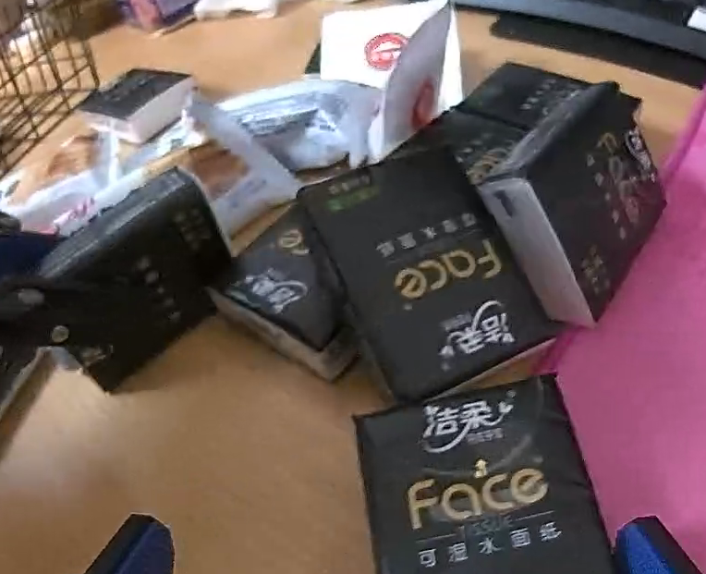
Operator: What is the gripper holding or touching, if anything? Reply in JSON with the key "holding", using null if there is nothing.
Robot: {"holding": null}
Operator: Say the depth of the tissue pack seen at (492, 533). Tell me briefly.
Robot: I'd estimate 101 millimeters.
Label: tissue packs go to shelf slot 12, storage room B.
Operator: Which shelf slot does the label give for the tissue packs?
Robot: Shelf slot 12
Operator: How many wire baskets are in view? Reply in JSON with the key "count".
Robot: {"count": 1}
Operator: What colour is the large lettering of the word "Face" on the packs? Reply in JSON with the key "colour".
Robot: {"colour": "gold"}
